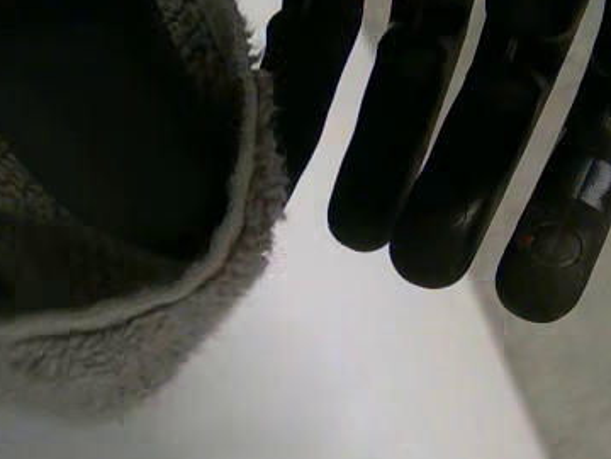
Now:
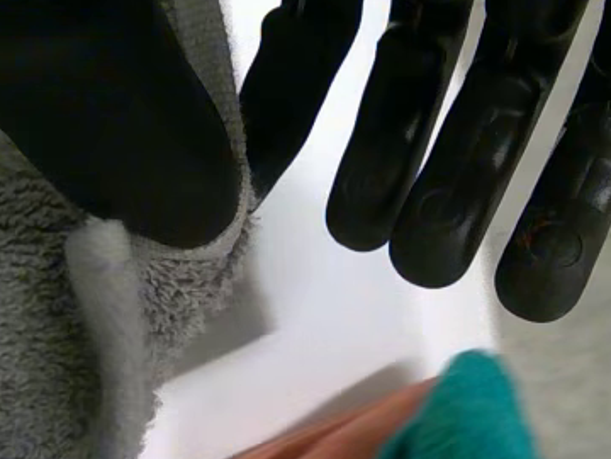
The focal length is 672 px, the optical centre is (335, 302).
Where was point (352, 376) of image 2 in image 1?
out of view
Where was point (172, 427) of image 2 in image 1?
out of view
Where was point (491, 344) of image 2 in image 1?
out of view
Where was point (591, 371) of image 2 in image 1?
out of view
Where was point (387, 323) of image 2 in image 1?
out of view
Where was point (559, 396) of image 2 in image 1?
out of view
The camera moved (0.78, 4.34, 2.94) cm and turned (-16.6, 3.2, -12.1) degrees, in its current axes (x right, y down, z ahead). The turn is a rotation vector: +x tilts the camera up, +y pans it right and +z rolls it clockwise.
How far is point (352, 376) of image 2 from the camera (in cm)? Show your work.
In image 1: out of view, so can't triangulate
Depth by eye ≈ 33.6 cm
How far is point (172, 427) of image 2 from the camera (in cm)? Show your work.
In image 1: out of view, so can't triangulate
Depth by eye ≈ 22.3 cm
